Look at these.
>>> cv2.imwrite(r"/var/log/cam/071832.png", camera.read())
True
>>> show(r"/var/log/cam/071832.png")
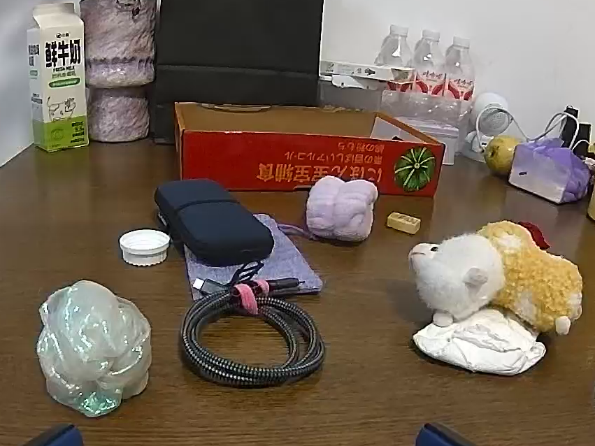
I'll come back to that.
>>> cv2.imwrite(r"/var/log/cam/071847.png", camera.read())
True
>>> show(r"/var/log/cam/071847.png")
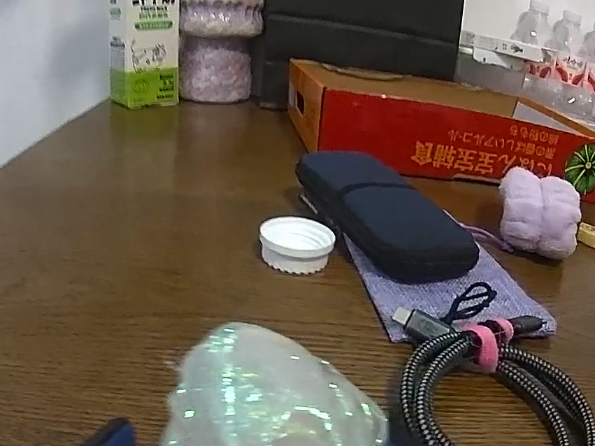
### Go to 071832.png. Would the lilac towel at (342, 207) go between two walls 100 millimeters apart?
Yes

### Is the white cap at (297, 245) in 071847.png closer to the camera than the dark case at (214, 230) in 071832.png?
Yes

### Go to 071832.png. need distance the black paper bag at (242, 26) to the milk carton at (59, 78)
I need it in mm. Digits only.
290

